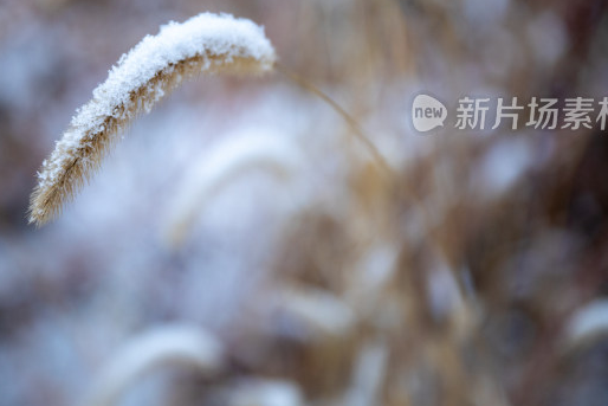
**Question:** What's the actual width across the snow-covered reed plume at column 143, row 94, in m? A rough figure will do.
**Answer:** 0.01

